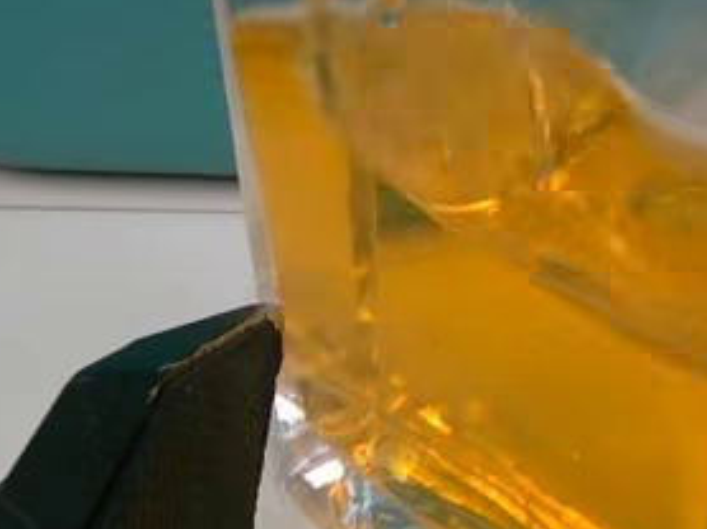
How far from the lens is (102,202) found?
0.281 meters

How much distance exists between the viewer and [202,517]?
0.081 meters

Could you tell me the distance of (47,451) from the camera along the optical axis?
0.237 feet

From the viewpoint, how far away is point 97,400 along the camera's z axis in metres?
0.077

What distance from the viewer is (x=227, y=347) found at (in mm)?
91
